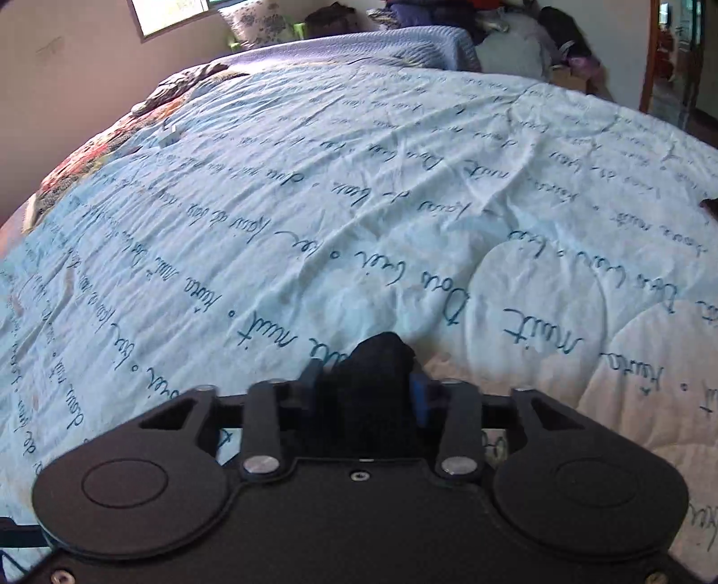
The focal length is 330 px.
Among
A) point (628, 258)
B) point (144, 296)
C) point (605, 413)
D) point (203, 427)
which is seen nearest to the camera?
point (203, 427)

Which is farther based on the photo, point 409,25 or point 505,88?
point 409,25

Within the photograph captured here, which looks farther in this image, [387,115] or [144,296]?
[387,115]

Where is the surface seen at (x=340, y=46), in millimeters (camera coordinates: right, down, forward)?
(-73, -858, 948)

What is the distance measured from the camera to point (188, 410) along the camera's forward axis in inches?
3.02

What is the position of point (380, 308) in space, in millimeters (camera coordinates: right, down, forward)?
(10, 9, 177)

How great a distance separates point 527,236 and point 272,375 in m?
0.173

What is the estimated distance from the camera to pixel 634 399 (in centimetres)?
11.4

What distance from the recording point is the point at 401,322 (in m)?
0.170

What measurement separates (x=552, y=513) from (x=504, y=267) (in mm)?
159

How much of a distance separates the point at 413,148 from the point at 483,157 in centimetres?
6.5

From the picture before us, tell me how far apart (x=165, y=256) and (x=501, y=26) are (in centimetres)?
196.3

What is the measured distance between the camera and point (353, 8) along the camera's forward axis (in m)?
2.075

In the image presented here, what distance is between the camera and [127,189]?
14.55 inches

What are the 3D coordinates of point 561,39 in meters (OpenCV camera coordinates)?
(1.150, -1.445, 1.239)

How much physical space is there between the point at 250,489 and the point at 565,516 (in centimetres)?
5.4

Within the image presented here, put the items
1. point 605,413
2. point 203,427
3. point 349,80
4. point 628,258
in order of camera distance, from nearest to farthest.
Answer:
1. point 203,427
2. point 605,413
3. point 628,258
4. point 349,80

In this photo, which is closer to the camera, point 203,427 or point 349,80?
point 203,427

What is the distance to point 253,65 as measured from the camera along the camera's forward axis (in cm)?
113.1

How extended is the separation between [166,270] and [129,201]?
199 mm

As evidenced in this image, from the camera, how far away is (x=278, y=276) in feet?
0.679

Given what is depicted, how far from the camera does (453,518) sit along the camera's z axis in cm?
4.3

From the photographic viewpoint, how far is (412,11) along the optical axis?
4.152 ft
